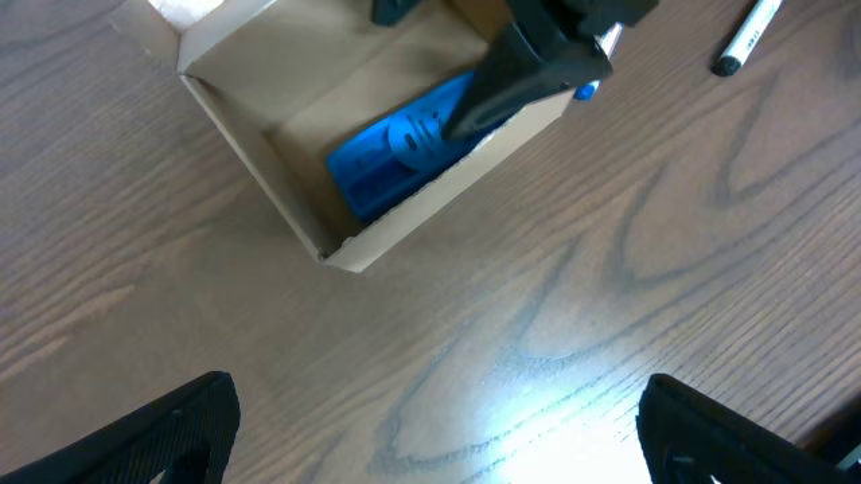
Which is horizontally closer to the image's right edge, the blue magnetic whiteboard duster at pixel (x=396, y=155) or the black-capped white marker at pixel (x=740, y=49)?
the black-capped white marker
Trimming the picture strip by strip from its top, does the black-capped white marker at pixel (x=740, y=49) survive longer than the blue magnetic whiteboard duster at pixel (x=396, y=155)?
no
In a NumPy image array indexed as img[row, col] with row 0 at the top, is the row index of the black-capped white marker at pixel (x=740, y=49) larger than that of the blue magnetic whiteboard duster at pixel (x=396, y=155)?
no
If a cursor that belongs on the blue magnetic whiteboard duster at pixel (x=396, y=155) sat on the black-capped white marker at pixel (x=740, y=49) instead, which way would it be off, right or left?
right
